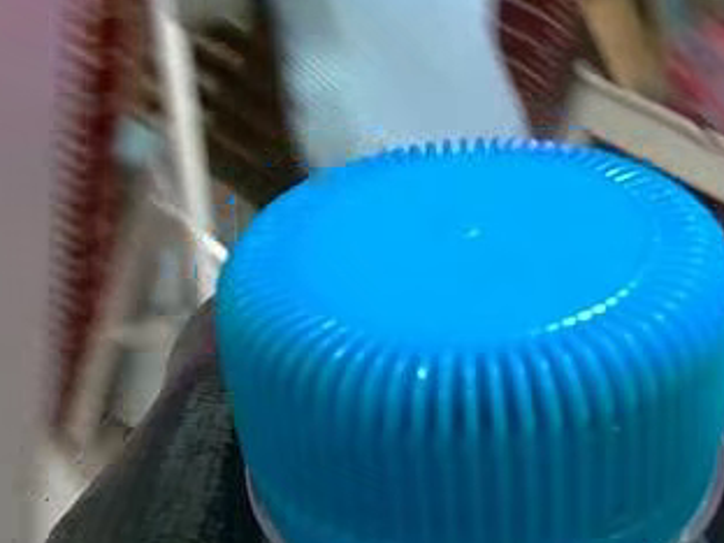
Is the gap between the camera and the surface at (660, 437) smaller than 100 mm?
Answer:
yes
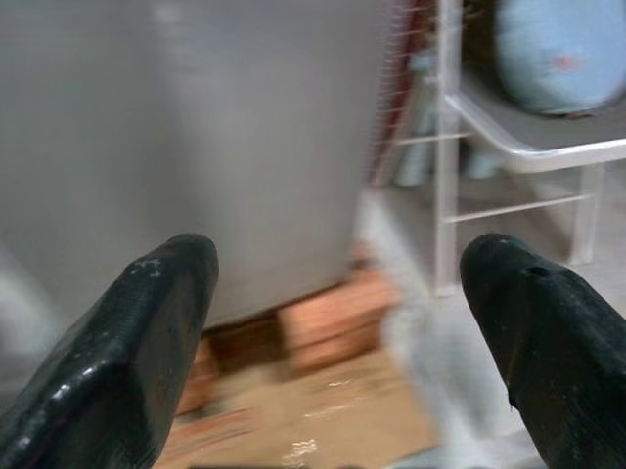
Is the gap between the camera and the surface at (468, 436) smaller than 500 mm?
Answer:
no
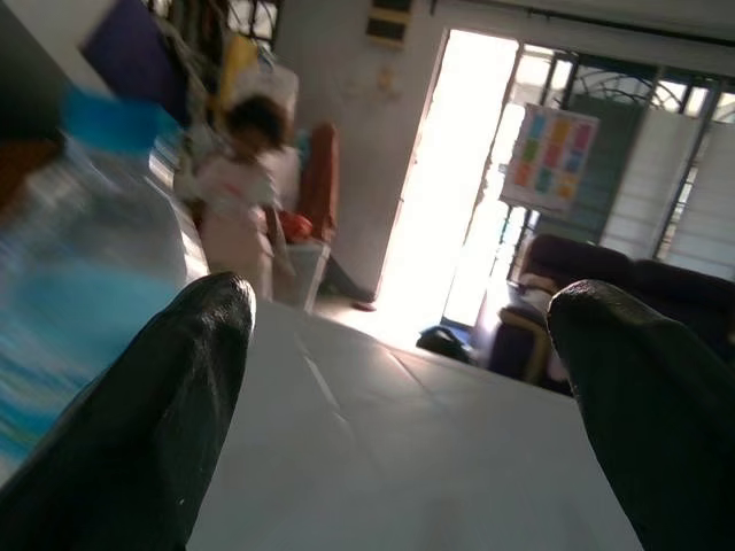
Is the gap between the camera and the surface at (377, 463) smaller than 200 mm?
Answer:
no
